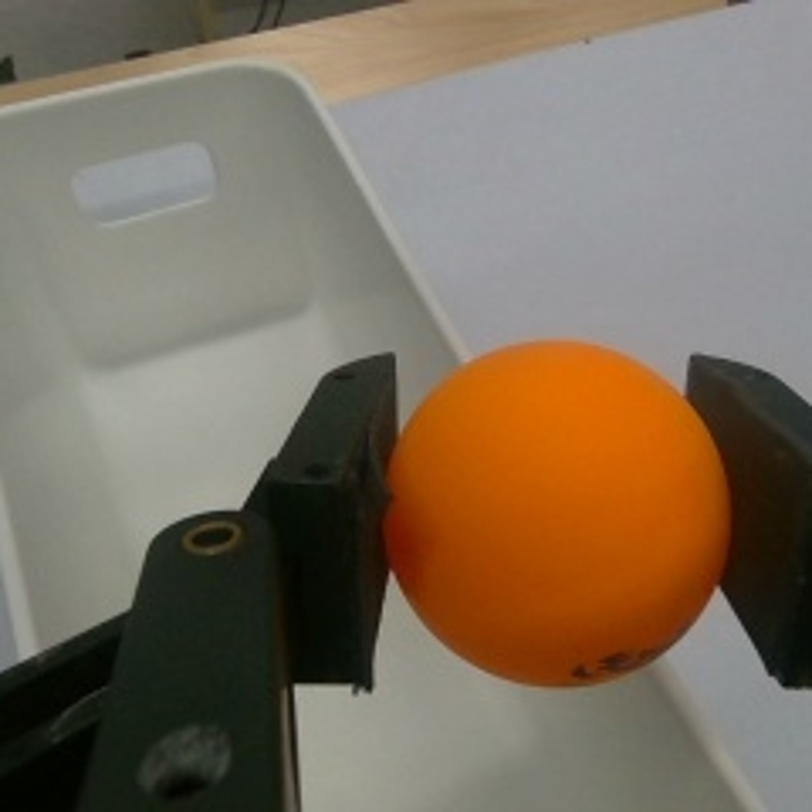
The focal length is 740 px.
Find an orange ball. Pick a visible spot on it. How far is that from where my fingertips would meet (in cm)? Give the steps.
Where the fingertips would meet: pixel (532, 419), depth ≈ 11.2 cm
Orange ball: pixel (559, 522), depth ≈ 8.0 cm
Forward = object depth − fingertip depth = 8.0 − 11.2 = -3.2 cm
Right of the fingertips ≈ 0.0 cm
Down from the fingertips ≈ 1.1 cm
Straight-line distance = √(forward² + right² + down²) = √((-3.2)² + 0.0² + 1.1²) = 3.4 cm
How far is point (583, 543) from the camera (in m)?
0.079
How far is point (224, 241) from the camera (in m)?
0.247
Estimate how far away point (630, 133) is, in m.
0.360
